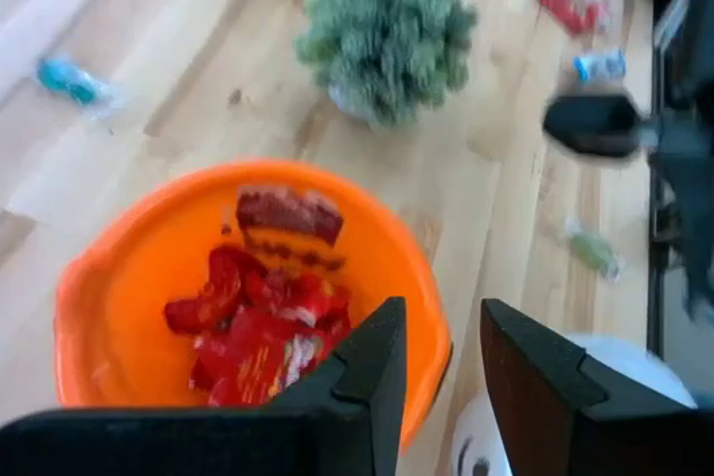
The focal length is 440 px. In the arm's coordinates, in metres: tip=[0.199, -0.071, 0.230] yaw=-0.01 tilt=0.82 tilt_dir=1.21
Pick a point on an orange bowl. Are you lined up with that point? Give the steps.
Orange bowl: at (123, 358)
Going straight down, the gripper lands at: (308, 388)
Error right in the image: about -0.101 m
Error up in the image: about 0.004 m
Image right, in the arm's axes = (cos(yaw), sin(yaw)) = (cos(-0.01), sin(-0.01)) = (1.000, -0.010)
Image up, in the arm's axes = (-sin(yaw), cos(yaw)) = (0.010, 1.000)
Move = error right * image right + error up * image up = -0.101 * (1.000, -0.010) + 0.004 * (0.010, 1.000) = (-0.101, 0.005) m
New position = tip + move = (0.199, -0.071) + (-0.101, 0.005) = (0.098, -0.066) m
Length of the move = sqrt((-0.101)^2 + 0.005^2) = 0.101 m
Lined up (within 0.02 m)? 0.101 >= 0.02, so no
